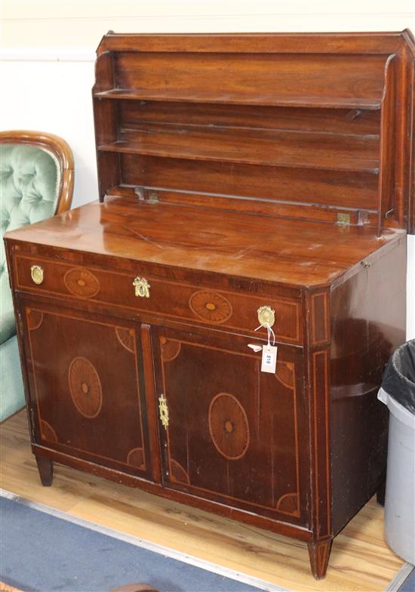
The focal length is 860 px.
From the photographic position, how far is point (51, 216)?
3.12m

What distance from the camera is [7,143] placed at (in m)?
3.26

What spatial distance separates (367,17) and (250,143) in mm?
523

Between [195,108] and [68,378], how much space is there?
98 cm

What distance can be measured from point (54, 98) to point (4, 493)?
1.46 m

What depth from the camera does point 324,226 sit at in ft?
8.63

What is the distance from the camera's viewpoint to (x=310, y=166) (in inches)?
102

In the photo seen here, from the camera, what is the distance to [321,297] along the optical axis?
2.20 meters

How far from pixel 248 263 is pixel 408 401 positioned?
0.58m

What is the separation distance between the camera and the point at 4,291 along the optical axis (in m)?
3.16

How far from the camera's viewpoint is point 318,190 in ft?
8.83

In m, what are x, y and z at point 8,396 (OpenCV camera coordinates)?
(-0.71, 0.36, 3.07)

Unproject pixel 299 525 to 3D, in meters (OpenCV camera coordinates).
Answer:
(0.26, 0.66, 2.47)

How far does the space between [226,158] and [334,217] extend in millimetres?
387

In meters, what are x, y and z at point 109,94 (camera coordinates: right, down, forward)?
(-0.32, -0.66, 2.83)

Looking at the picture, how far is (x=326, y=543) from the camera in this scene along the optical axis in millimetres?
2477

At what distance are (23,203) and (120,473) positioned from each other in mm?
1103

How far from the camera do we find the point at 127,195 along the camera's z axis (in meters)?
3.04
